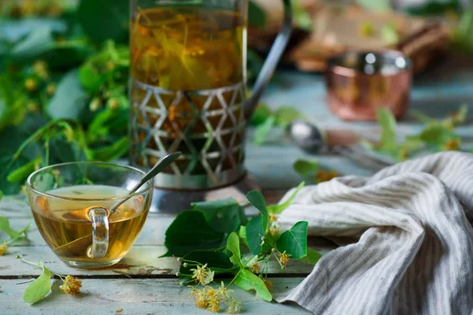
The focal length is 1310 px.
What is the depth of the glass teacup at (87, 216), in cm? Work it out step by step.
Opposite edges: (27, 194), (153, 194)
Real size ≈ 9.8 cm
Size in pixels = 153 − 27 = 126 px
Depth = focal length × real size / size in pixels = 1310 × 9.8 / 126 = 101.9 cm
